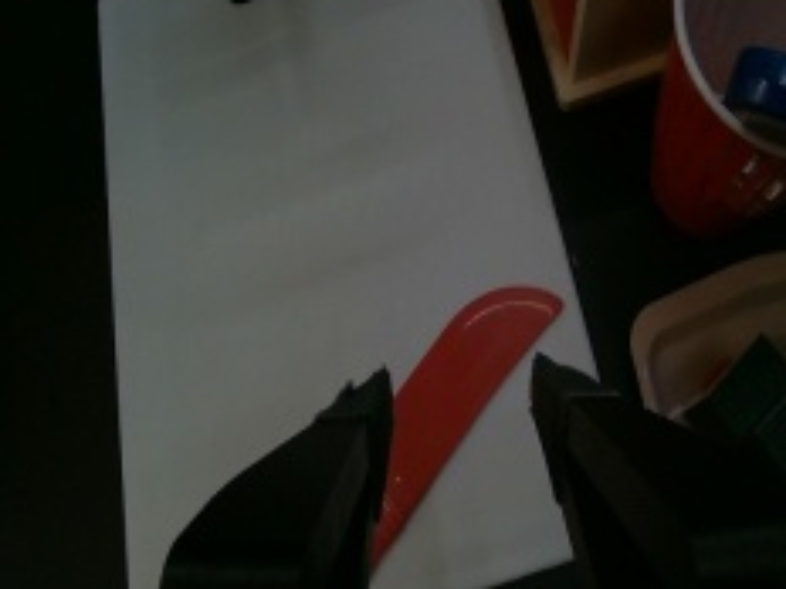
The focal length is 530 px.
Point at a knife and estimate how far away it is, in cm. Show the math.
Position in the image: (465, 397)
Edges: (405, 387), (465, 430)
Size in pixels = √((465 - 405)² + (430 - 387)²) = 74 px
True size ≈ 3.8 cm
Distance = focal length × true size / size in pixels = 530 × 3.8 / 74 = 27.2 cm
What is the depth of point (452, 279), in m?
0.30
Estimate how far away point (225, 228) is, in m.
0.33
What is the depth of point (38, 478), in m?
0.30
